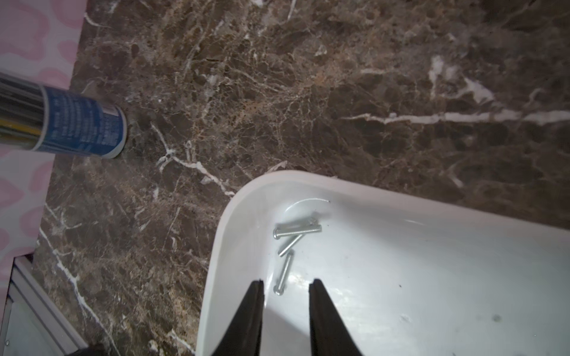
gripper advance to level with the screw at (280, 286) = 2.0 inches
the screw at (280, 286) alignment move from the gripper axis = left 0.1 inches; down 2.5 inches
